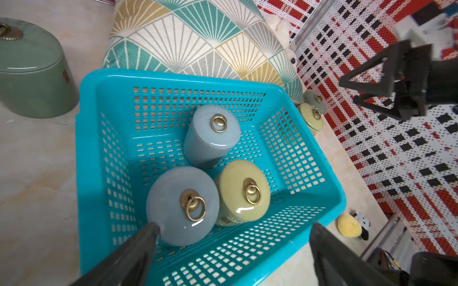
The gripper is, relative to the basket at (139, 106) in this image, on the right.
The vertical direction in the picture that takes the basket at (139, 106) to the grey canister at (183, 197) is down.
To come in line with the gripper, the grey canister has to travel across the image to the right.
